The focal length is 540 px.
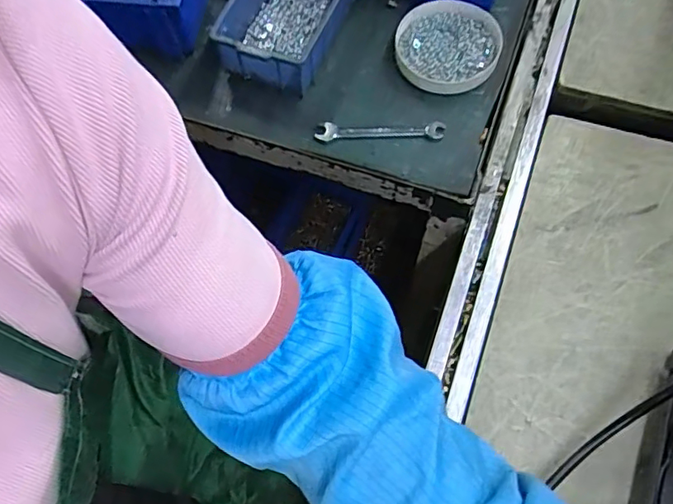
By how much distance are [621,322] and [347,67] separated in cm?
35.6

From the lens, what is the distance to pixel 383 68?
0.567m

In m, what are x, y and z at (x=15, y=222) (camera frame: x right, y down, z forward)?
(-0.101, -0.009, 0.170)

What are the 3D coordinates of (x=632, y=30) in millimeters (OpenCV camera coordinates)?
(311, -230, 594)

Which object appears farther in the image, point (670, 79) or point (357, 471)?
point (670, 79)

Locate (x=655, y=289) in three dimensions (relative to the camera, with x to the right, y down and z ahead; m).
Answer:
(0.280, 0.035, 0.482)

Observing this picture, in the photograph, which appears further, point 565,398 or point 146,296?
point 565,398

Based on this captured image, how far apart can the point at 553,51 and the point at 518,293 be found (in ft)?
0.952

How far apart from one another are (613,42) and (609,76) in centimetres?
3.6

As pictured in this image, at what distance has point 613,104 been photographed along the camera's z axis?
57.5cm

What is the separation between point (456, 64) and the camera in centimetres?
56.4

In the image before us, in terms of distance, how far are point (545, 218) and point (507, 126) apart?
10.7 centimetres

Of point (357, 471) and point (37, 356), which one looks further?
point (357, 471)

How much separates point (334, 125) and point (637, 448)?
38.2 centimetres

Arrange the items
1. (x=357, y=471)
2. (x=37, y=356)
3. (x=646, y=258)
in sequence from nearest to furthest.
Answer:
(x=37, y=356), (x=357, y=471), (x=646, y=258)

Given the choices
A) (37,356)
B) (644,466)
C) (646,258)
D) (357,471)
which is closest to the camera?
(37,356)

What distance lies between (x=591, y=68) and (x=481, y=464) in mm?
477

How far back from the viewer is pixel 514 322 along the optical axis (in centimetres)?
47.3

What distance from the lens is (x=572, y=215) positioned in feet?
1.692

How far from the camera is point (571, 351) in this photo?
461 mm

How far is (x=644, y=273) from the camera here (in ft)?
1.601

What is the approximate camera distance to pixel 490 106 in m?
0.553

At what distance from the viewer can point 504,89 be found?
1.862 feet
